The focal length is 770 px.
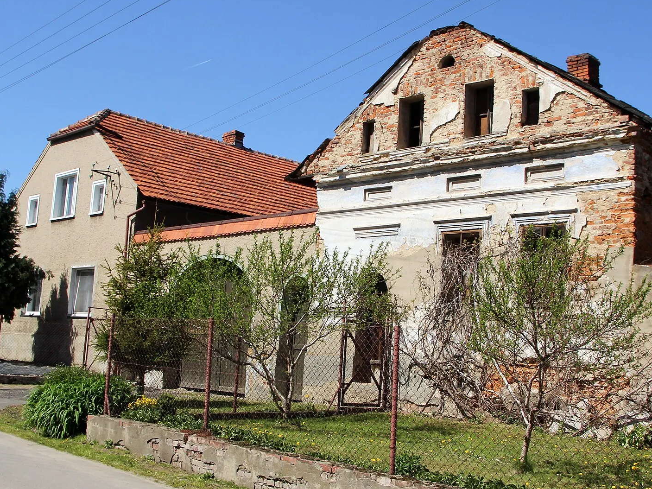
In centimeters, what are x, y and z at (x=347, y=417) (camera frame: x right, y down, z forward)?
(37, 287, 1281)

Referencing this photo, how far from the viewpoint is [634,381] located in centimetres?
1100

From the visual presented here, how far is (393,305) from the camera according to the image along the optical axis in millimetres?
13917

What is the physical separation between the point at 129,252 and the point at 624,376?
1178 centimetres

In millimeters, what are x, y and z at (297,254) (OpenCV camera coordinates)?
(-452, 161, 12354)

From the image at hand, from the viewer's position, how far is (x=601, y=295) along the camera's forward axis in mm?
11946

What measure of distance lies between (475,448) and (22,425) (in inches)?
281

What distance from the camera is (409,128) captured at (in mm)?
15667

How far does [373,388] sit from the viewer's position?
15143 mm

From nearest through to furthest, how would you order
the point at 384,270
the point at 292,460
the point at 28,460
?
the point at 292,460 < the point at 28,460 < the point at 384,270

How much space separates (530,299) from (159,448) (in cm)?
504

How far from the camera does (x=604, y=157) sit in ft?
40.2

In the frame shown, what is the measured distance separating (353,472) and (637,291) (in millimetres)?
3684

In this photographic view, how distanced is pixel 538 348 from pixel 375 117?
26.6ft

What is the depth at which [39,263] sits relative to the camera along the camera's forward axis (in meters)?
25.1

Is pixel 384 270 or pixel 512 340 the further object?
pixel 384 270

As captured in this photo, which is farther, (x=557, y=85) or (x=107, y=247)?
(x=107, y=247)

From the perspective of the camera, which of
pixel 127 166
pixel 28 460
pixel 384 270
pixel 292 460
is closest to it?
pixel 292 460

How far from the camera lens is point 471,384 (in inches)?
518

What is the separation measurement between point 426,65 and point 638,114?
175 inches

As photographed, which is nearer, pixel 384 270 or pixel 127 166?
pixel 384 270

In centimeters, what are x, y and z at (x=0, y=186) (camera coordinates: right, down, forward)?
(-969, -173, 2311)

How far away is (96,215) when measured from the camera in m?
22.7
